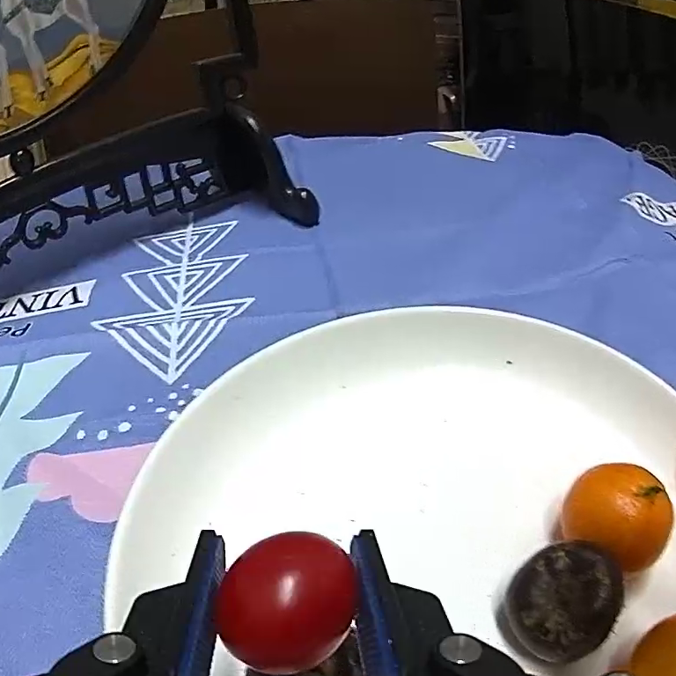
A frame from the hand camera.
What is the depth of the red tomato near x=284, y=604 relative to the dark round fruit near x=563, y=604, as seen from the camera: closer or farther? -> Closer.
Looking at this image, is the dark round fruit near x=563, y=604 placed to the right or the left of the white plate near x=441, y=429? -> Right.
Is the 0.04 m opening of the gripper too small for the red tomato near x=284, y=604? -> No.
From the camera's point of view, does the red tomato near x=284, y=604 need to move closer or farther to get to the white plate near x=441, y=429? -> Farther.
